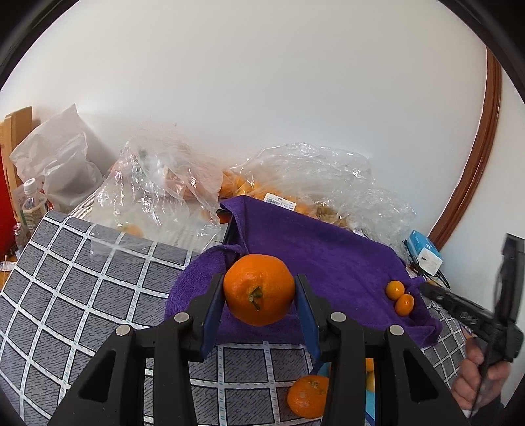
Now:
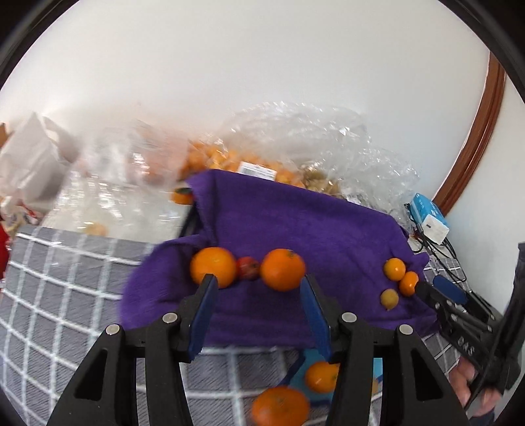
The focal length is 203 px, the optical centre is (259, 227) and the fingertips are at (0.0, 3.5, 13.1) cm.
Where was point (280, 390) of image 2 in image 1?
[313, 377]
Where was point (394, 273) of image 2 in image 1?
[395, 292]
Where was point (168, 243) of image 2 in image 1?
[216, 248]
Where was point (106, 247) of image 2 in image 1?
[145, 247]
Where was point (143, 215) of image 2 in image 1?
[182, 225]
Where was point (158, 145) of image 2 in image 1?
[196, 167]
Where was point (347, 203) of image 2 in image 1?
[354, 234]
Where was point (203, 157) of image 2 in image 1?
[232, 184]
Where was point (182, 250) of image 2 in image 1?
[227, 256]
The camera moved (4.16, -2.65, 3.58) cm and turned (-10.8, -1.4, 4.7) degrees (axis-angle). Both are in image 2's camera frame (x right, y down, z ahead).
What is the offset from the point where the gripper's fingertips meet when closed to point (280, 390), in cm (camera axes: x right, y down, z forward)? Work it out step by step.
Match in image 1: (313, 377)
Lens distortion: too large to triangulate
Estimated depth: about 11.1 cm
Right of the camera: about 1.5 cm
Down from the camera: about 11.8 cm
From the fingertips = (right, down, depth) - fingertips = (1.5, 11.8, 11.1) - (0.0, 3.5, 13.1) = (1.5, 8.3, -2.0) cm
Between the fingers? no
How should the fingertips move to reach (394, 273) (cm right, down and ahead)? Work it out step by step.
Match in image 1: (395, 292)
Lens distortion: too large to triangulate
Estimated depth: about 23.0 cm
Right of the camera: about 18.7 cm
Down from the camera: about 6.4 cm
From the fingertips = (right, down, depth) - fingertips = (18.7, 6.4, 23.0) - (0.0, 3.5, 13.1) = (18.7, 2.9, 9.9) cm
Between the fingers? no
